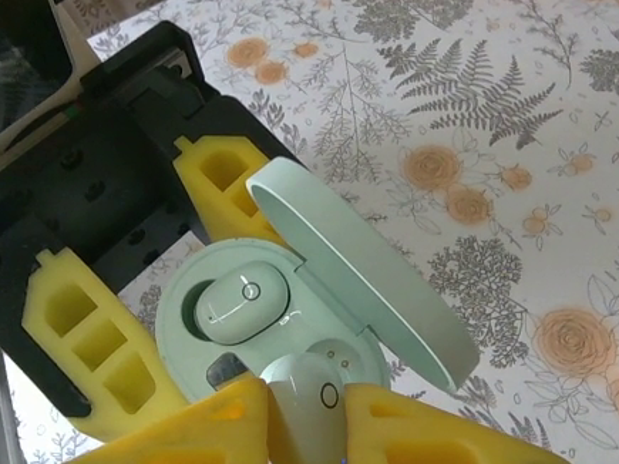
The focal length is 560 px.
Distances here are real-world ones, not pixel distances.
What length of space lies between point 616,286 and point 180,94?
0.939 ft

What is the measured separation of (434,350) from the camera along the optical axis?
0.318 ft

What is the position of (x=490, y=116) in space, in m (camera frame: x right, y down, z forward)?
(0.134, -0.087, 0.411)

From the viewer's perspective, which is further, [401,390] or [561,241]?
[561,241]

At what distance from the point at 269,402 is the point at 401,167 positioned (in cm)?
33.0

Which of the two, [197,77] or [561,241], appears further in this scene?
[561,241]

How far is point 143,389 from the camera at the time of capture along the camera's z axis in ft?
0.43

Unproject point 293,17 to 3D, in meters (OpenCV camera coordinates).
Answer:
(-0.015, -0.205, 0.521)

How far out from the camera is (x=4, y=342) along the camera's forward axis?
12.5 cm

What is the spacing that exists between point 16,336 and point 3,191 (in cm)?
3.7

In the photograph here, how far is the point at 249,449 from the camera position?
0.07m

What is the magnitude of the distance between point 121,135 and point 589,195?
0.31 metres

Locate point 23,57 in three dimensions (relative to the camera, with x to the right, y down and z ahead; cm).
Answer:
(-5.5, -3.3, 10.2)

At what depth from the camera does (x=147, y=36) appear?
163 millimetres

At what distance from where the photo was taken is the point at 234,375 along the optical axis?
12.4 cm

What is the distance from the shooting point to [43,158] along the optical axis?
142 mm

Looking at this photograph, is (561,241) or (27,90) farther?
(561,241)

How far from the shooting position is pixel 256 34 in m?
0.52

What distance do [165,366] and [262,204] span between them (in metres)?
0.04

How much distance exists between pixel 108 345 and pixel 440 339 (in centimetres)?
7.8

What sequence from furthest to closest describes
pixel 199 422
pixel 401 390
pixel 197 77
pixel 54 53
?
pixel 401 390, pixel 197 77, pixel 54 53, pixel 199 422

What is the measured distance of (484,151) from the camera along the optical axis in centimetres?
39.5

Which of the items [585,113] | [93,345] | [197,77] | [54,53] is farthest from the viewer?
[585,113]
